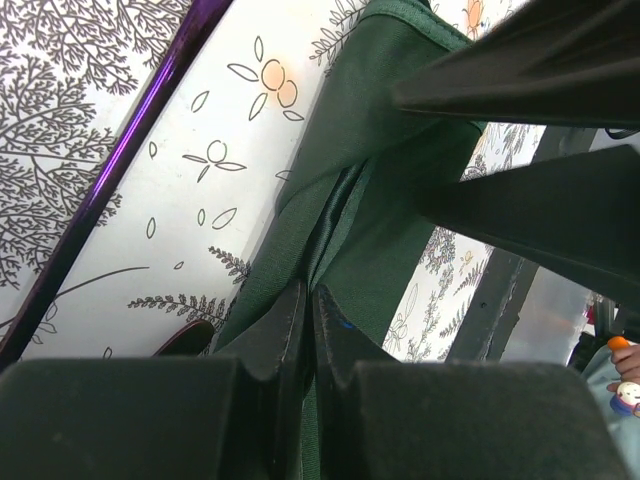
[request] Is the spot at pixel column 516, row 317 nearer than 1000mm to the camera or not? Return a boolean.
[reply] true
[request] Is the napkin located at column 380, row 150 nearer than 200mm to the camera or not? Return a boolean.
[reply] true
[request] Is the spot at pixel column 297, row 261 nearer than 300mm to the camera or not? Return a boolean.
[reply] true
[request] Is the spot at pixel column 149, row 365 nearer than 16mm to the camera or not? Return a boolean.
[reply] false
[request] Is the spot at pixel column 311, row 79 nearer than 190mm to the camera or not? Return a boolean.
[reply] true
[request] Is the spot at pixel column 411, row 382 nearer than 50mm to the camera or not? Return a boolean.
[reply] true
